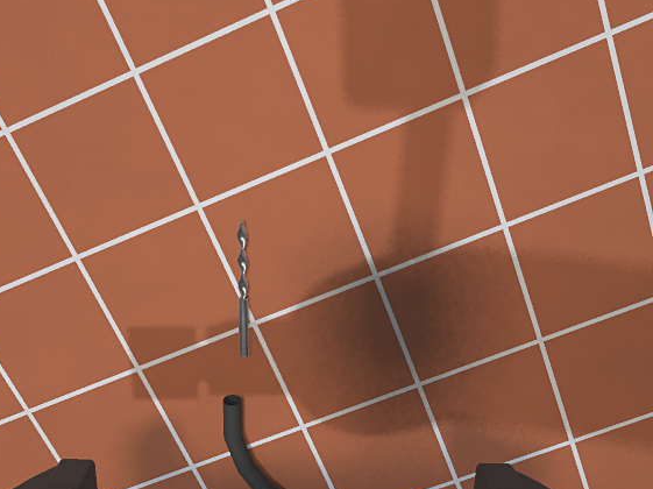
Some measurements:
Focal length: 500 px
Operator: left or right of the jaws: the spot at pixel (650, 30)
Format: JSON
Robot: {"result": "right"}
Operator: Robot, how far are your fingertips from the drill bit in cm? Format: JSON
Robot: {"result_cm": 6.5}
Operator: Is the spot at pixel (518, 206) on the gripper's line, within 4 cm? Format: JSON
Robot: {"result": false}
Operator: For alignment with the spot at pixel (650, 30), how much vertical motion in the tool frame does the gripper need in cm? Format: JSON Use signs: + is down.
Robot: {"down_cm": -12.2}
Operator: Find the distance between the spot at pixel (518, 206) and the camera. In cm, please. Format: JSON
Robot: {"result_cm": 16.9}
